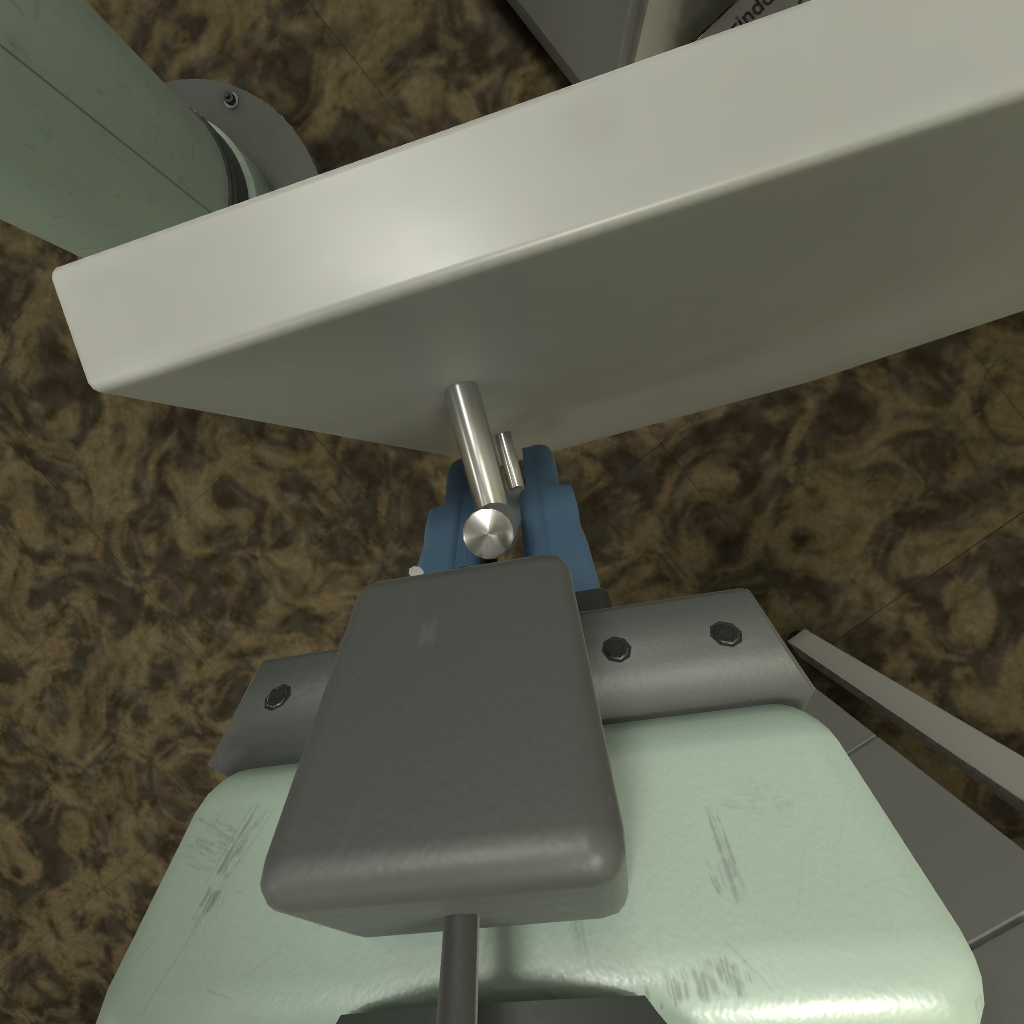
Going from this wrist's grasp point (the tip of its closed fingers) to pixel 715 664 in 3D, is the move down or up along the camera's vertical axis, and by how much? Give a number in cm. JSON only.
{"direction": "down", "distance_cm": 3.6}

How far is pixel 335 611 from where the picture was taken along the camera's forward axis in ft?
2.655

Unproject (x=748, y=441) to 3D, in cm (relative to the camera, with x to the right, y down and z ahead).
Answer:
(43.2, -12.9, 72.4)

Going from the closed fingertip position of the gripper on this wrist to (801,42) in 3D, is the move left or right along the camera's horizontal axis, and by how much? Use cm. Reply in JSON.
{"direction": "right", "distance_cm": 3.6}

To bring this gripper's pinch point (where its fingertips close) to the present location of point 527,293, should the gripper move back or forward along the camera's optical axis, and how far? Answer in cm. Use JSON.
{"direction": "back", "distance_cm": 9.5}

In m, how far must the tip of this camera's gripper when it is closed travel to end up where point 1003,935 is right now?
0.538

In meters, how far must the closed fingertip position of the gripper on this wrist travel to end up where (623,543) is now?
0.641

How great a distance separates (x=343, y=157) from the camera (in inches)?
28.39

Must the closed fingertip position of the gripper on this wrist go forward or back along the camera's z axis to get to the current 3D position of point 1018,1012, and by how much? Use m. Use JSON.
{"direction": "forward", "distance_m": 0.122}

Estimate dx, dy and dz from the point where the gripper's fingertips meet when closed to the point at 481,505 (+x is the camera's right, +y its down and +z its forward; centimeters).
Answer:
(-0.6, 1.0, -5.3)

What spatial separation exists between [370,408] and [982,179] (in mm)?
124

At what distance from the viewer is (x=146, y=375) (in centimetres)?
5.7

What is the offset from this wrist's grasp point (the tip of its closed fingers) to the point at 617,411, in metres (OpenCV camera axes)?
(0.079, -0.061, 0.129)

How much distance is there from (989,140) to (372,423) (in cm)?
12.9

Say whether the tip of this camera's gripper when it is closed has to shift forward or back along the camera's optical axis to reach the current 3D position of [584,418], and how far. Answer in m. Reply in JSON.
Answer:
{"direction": "forward", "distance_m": 0.116}

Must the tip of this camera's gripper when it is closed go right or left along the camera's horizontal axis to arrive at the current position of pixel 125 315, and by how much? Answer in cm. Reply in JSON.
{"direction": "left", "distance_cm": 5.1}

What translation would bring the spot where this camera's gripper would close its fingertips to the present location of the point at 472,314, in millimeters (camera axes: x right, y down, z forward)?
(-4, -20, -93)

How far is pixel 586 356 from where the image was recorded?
11.0 cm

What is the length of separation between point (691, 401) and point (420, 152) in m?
0.385

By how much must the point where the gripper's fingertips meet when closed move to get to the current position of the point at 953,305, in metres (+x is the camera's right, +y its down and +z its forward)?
(0.230, -0.094, 0.047)
